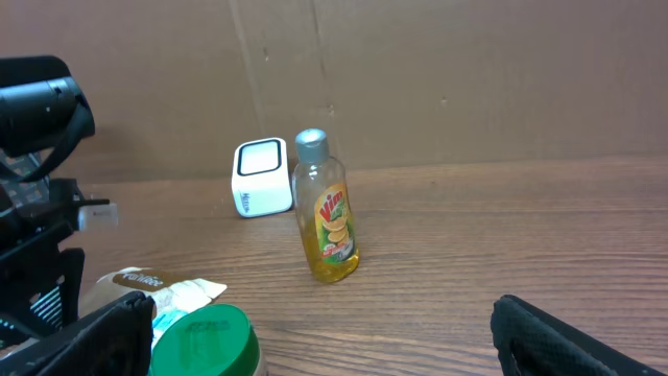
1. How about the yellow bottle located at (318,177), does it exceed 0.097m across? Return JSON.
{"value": false}
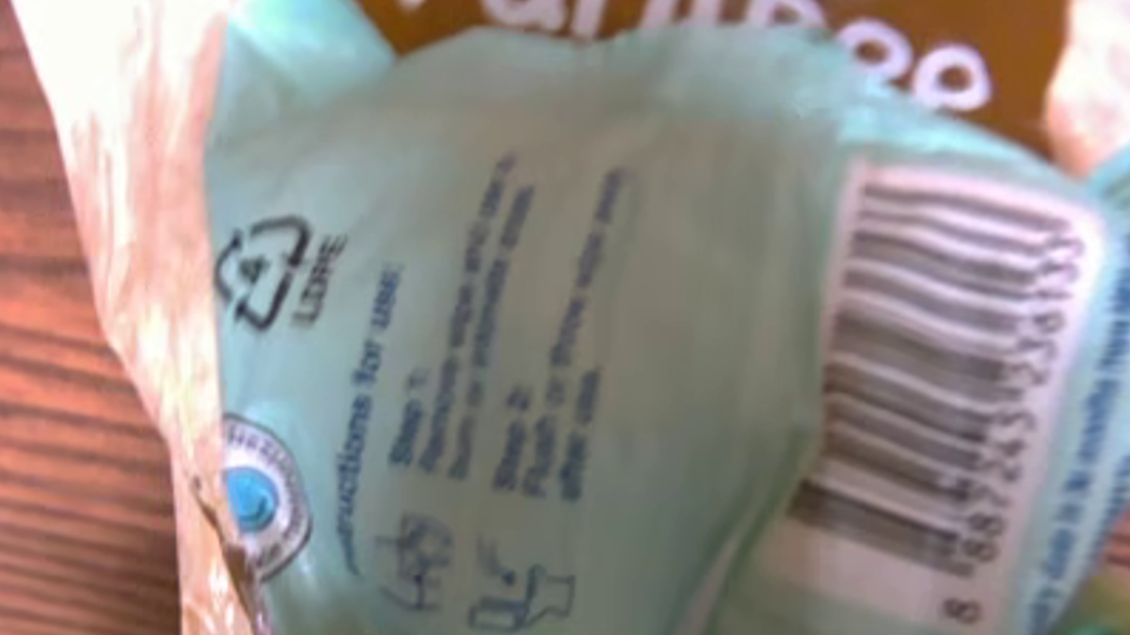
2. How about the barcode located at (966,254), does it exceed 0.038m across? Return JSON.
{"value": false}
